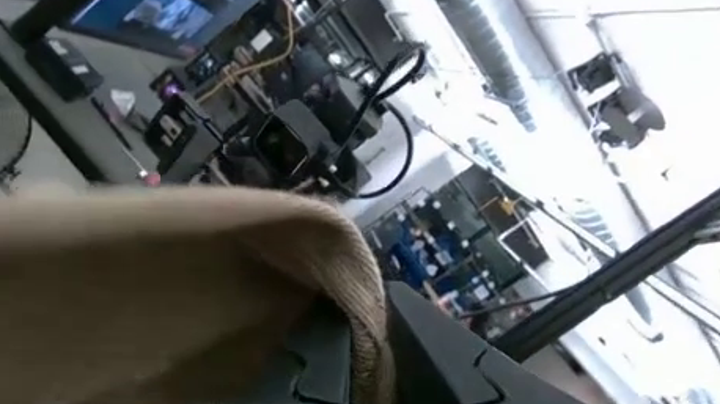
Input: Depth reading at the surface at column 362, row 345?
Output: 0.3 feet
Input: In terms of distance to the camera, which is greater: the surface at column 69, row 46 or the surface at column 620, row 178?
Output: the surface at column 620, row 178
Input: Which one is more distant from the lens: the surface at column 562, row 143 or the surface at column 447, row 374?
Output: the surface at column 562, row 143
